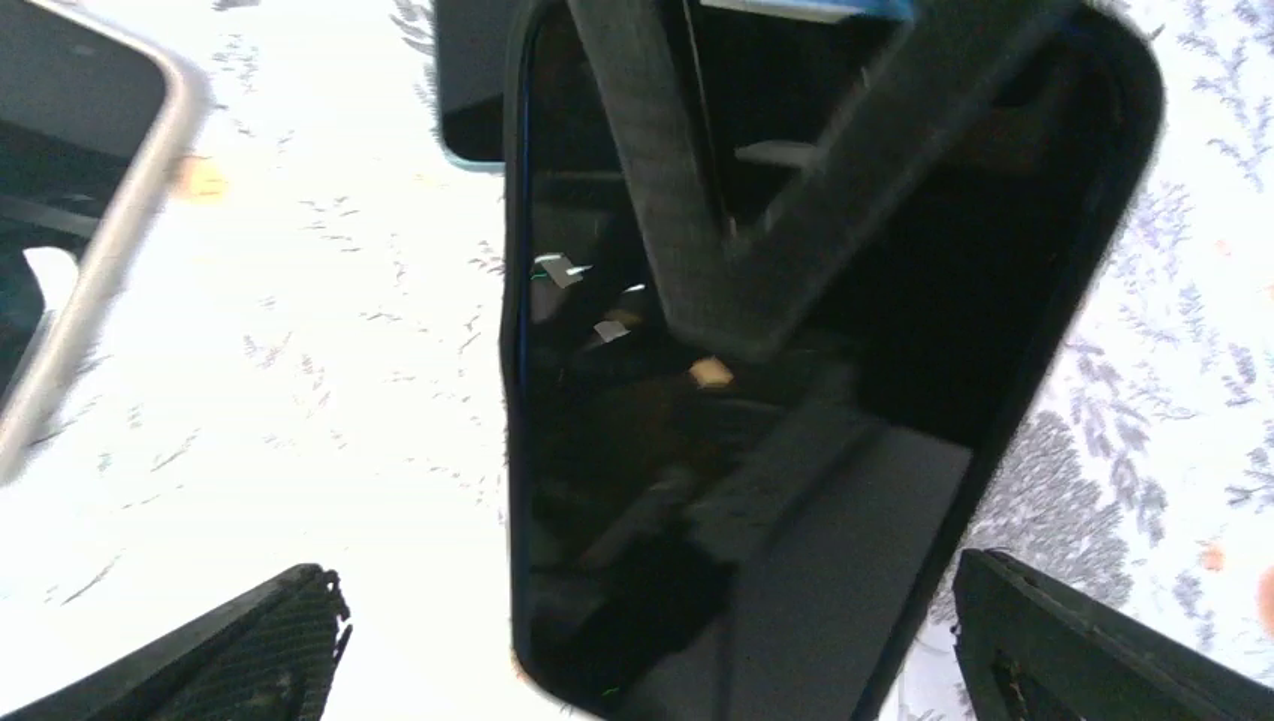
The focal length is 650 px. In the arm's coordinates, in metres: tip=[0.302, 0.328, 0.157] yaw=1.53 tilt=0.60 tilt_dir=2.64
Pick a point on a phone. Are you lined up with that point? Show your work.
Phone: at (104, 98)
Going straight down, the gripper lands at: (542, 493)
Error right in the picture ≈ -0.140 m
Error up in the picture ≈ 0.129 m
Picture right, in the arm's axes = (cos(yaw), sin(yaw)) = (cos(1.53), sin(1.53)) = (0.041, 0.999)
Picture up, in the arm's axes = (-sin(yaw), cos(yaw)) = (-0.999, 0.041)
Move = error right × picture right + error up × picture up = -0.140 × (0.041, 0.999) + 0.129 × (-0.999, 0.041) = (-0.135, -0.135) m
Goal = tip + move = (0.302, 0.328) + (-0.135, -0.135) = (0.167, 0.193) m
Distance to move = √((-0.135)² + (-0.135)²) = 0.191 m
Lined up (within 0.02 m)? 0.191 ≥ 0.02, so no
